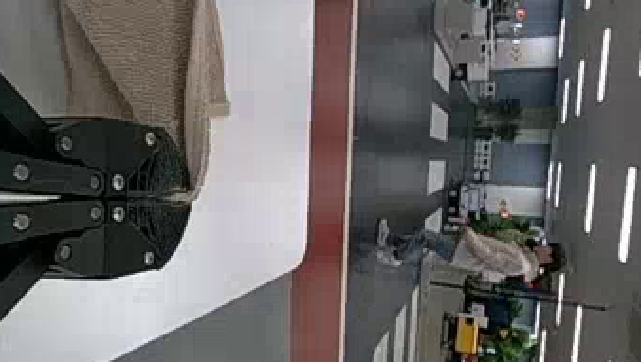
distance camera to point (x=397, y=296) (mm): 4976
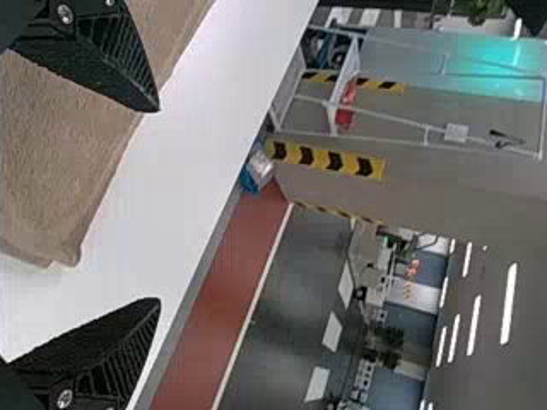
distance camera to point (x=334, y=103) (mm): 2010
